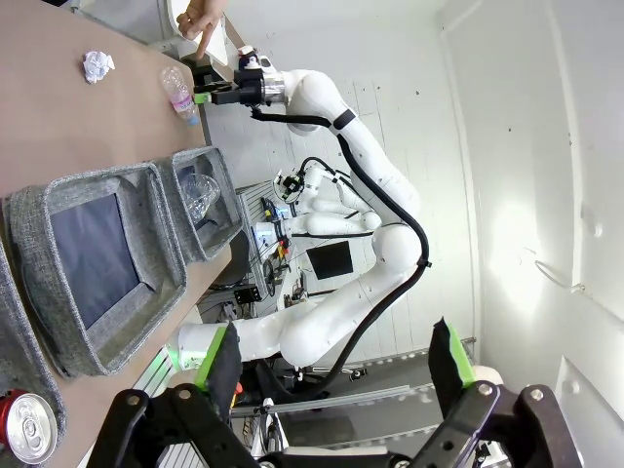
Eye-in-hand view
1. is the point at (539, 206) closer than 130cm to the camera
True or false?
False
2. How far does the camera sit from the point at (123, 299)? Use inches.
19.2
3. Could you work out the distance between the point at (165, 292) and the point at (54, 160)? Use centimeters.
28.8
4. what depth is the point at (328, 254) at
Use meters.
2.923
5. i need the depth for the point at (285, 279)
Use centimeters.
233.9
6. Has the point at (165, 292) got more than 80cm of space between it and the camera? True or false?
False
